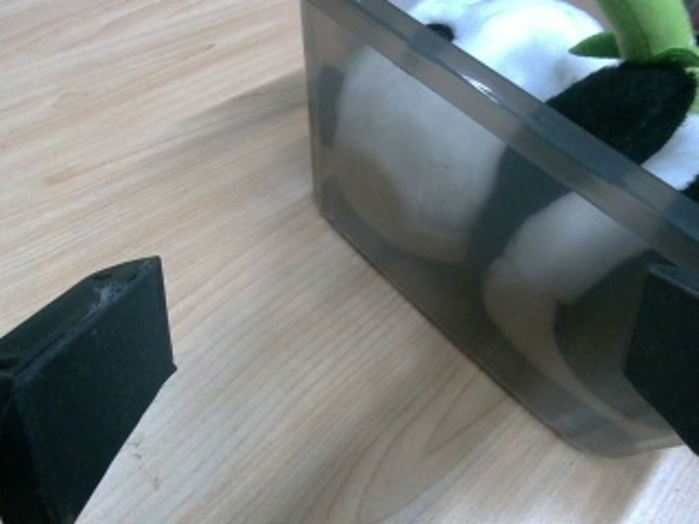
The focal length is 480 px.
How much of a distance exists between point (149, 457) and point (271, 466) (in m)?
0.05

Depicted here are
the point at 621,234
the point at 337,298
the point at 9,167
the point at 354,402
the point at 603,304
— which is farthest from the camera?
the point at 9,167

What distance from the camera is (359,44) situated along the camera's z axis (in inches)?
6.16

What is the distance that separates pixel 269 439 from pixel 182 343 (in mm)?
57

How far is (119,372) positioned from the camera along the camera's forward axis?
0.07 metres

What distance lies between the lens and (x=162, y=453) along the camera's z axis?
17.9 centimetres

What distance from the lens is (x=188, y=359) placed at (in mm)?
201

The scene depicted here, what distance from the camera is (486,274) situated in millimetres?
170

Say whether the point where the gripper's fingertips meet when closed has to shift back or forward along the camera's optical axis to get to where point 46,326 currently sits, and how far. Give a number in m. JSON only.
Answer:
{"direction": "back", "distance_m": 0.047}

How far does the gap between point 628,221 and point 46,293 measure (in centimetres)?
22.5

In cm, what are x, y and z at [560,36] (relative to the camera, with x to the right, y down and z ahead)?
(7.8, -8.4, 17.4)

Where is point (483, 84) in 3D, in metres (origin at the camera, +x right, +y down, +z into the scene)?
(0.034, -0.045, 0.118)

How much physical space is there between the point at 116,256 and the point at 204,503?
0.12 meters

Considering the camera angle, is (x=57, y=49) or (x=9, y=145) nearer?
(x=9, y=145)

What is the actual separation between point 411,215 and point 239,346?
93 mm

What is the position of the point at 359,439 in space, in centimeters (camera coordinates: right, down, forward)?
(0.4, 7.1, 19.0)

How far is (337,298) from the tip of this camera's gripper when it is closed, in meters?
0.11

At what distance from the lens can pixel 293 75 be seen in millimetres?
322

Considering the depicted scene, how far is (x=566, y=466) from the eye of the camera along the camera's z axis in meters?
0.19

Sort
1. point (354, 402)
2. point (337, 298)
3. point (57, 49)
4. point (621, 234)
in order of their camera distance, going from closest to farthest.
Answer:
point (621, 234) < point (354, 402) < point (337, 298) < point (57, 49)

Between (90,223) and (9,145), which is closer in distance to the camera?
(90,223)

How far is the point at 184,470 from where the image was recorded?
0.18 meters

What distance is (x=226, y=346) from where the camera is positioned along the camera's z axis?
20.6 centimetres

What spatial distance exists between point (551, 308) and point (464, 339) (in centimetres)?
6.0

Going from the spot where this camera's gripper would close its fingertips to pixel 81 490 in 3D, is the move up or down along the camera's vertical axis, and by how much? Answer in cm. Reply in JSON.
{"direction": "down", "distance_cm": 2.5}

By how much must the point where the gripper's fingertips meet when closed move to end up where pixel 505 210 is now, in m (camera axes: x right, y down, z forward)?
(0.038, -0.023, 0.032)

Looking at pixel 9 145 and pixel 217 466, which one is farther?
pixel 9 145
